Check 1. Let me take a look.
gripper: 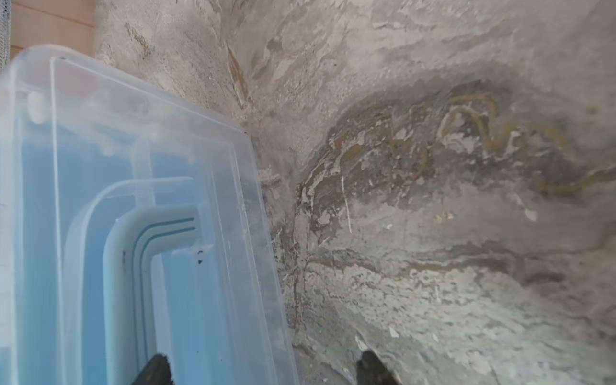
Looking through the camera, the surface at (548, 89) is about 115 mm away.
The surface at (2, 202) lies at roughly 91 mm from the camera.
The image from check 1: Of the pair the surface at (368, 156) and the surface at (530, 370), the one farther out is the surface at (368, 156).
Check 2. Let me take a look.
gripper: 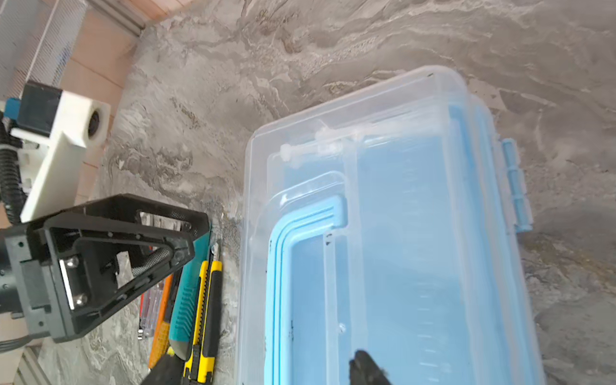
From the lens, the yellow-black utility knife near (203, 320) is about 359 mm away.
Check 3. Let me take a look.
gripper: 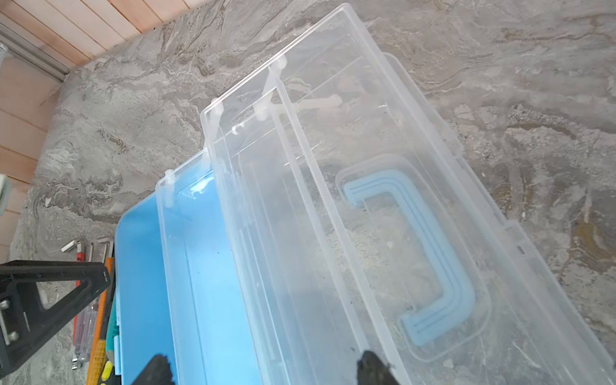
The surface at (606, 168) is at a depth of 248 mm.
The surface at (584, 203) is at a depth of 246 mm.
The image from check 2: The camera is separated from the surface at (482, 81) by 290 mm.
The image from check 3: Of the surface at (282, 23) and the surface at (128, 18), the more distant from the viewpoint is the surface at (128, 18).
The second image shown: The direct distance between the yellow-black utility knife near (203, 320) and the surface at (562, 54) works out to 396 mm.
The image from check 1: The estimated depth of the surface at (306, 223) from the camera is 185 mm.
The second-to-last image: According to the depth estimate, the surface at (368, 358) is 93 mm from the camera.
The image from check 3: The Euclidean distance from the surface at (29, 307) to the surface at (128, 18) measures 577 mm.
